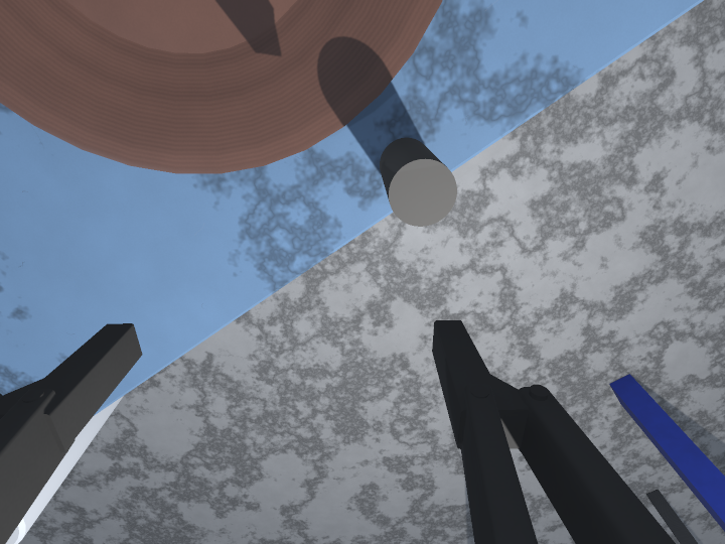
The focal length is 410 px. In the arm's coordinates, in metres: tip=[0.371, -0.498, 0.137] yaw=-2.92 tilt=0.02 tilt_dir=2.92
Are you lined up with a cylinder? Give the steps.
Cylinder: pixel (417, 182)
Going straight down, the gripper lands at: (313, 228)
Error right in the picture ≈ 0.051 m
Error up in the picture ≈ 0.042 m
Picture right, in the arm's axes = (cos(yaw), sin(yaw)) = (cos(-2.92), sin(-2.92)) = (-0.976, -0.220)
Picture up, in the arm's axes = (-sin(yaw), cos(yaw)) = (0.220, -0.976)
Move = error right × picture right + error up × picture up = 0.051 × (-0.976, -0.220) + 0.042 × (0.220, -0.976) = (-0.041, -0.052) m
Goal = tip + move = (0.371, -0.498) + (-0.041, -0.052) = (0.330, -0.550) m
Length of the move = √((-0.041)² + (-0.052)²) = 0.066 m
Lined up (within 0.02 m)? 0.066 ≥ 0.02, so no
